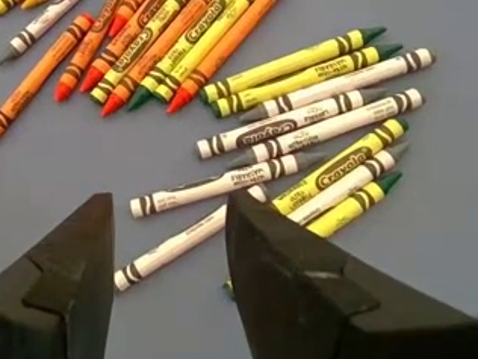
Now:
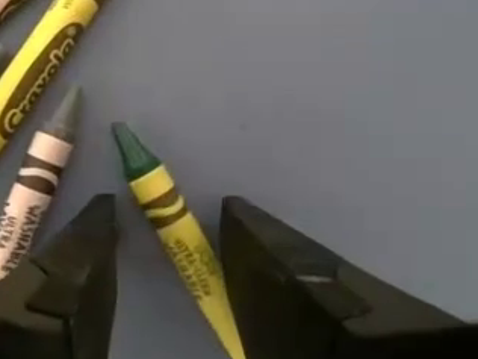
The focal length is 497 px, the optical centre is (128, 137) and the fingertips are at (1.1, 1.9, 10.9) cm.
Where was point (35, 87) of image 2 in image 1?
[339, 169]
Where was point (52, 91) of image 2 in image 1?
[344, 176]
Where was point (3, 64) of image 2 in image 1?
[323, 160]
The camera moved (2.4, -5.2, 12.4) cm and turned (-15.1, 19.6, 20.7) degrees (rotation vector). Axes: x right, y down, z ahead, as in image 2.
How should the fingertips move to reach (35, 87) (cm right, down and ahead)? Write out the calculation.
Same point in image 1: (339, 169)
Lens distortion: small
Without the rotation = (339, 169) rotated by (15.1, -19.6, -20.7) degrees = (138, -3)
Disparity in x = 138 - 35 = 103 px
Pixels from centre = 138 - 128 = 10 px
Depth = (focal length * move right - pixels from centre * move ahead) / disparity = (497 * 2.4 - 10 * 12.4) / 103 = (1192.8 - 124) / 103 = 1068.8 / 103 = 10.4 cm
Right of the camera = (x - centre x) * depth / focal length = (35 - 128) * 10.4 / 497 = -1.9 cm
Down from the camera = (y - centre y) * depth / focal length = (87 - 137) * 10.4 / 497 = -1.0 cm
From the fingertips = (right, down, depth) - fingertips = (-1.9, -1.0, 10.4) - (1.1, 1.9, 10.9) = (-3.0, -2.9, -0.5) cm
Between the fingers? no
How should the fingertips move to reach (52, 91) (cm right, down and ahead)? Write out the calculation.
Same point in image 1: (344, 176)
Lens distortion: small
Without the rotation = (344, 176) rotated by (15.1, -19.6, -20.7) degrees = (144, 2)
Disparity in x = 144 - 52 = 92 px
Pixels from centre = 144 - 128 = 16 px
Depth = (focal length * move right - pixels from centre * move ahead) / disparity = (497 * 2.4 - 16 * 12.4) / 92 = (1192.8 - 198.4) / 92 = 994.4 / 92 = 10.8 cm
Right of the camera = (x - centre x) * depth / focal length = (52 - 128) * 10.8 / 497 = -1.7 cm
Down from the camera = (y - centre y) * depth / focal length = (91 - 137) * 10.8 / 497 = -1.0 cm
From the fingertips = (right, down, depth) - fingertips = (-1.7, -1.0, 10.8) - (1.1, 1.9, 10.9) = (-2.8, -2.9, -0.1) cm
Between the fingers? no
